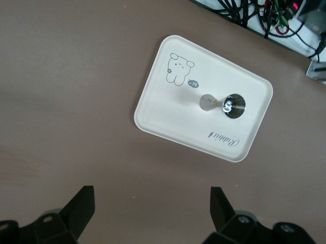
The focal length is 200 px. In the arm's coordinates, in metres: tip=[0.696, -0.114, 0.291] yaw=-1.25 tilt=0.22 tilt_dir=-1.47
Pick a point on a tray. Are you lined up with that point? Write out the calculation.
Tray: pixel (163, 112)
Where the gripper would land: (132, 135)
Gap right in the picture ≈ 0.070 m
Gap up in the picture ≈ 0.050 m
Picture right, in the arm's axes = (cos(yaw), sin(yaw)) = (cos(-1.25), sin(-1.25)) = (0.315, -0.949)
Picture up, in the arm's axes = (-sin(yaw), cos(yaw)) = (0.949, 0.315)
Move = gap right × picture right + gap up × picture up = 0.070 × (0.315, -0.949) + 0.050 × (0.949, 0.315) = (0.070, -0.051) m
Goal = tip + move = (0.696, -0.114) + (0.070, -0.051) = (0.766, -0.165) m
Length of the move = √(0.070² + (-0.051)²) = 0.087 m
Lined up (within 0.02 m)? 0.087 ≥ 0.02, so no
